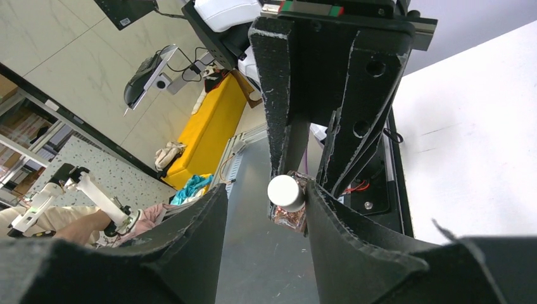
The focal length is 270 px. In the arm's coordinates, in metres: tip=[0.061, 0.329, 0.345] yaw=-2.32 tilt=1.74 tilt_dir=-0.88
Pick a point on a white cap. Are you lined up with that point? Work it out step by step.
White cap: pixel (284, 190)
Spot straight below the gripper: (292, 210)
Offset right in the image ≈ 0.013 m (measured in the arm's xy plane; from this camera angle, the point appears left of the landing spot)
Offset up in the image ≈ -0.012 m (measured in the arm's xy plane; from this camera angle, the point appears above the landing spot)
Image right, in the arm's axes = (cos(yaw), sin(yaw)) = (cos(-2.32), sin(-2.32)) = (-0.681, -0.732)
Image up, in the arm's axes = (-sin(yaw), cos(yaw)) = (0.732, -0.681)
Move = offset right * image right + offset up * image up = 0.013 * (-0.681, -0.732) + (-0.012) * (0.732, -0.681) = (-0.018, -0.001) m
Target = tip + move = (0.061, 0.329) + (-0.018, -0.001) = (0.043, 0.328) m
Length of the move = sqrt((-0.018)^2 + (-0.001)^2) = 0.018 m
Lined up (within 0.02 m)? 0.018 < 0.02, so yes
